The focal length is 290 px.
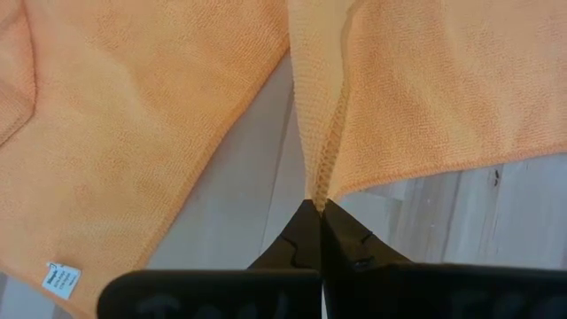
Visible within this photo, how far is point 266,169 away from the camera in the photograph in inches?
7.68

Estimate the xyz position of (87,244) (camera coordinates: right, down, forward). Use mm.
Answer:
(-138, 58, 199)

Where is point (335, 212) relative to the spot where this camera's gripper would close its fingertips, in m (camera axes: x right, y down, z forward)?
(0.006, -0.003, -0.018)

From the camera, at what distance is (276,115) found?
0.195m

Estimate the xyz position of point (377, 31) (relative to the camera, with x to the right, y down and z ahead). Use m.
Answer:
(0.061, -0.084, 0.185)

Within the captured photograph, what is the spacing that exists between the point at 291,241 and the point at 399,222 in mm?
145

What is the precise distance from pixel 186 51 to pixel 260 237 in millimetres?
136

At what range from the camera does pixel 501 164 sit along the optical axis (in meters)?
0.191

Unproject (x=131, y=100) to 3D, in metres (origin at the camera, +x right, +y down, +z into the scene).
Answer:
(-0.105, -0.042, 0.196)

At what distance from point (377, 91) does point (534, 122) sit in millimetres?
108

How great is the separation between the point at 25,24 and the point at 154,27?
0.091 m

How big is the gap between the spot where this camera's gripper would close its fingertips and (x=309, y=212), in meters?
0.018

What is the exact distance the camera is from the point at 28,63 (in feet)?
0.649

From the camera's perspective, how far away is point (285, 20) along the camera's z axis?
0.189 meters

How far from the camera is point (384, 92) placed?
0.184 metres

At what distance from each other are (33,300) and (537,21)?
1.296 ft

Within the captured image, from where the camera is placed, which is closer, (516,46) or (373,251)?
(373,251)

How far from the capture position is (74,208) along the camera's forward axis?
19.9cm

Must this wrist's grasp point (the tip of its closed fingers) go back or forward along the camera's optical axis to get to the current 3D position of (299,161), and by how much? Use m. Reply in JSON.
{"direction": "forward", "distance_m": 0.085}

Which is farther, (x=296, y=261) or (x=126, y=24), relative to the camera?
(x=126, y=24)

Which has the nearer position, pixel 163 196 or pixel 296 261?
pixel 296 261

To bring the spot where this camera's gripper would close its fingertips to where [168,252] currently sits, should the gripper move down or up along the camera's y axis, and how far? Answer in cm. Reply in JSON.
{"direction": "down", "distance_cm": 4.4}

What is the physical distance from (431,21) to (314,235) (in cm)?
18.0

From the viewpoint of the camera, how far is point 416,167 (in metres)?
0.180

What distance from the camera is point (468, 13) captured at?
0.190 m
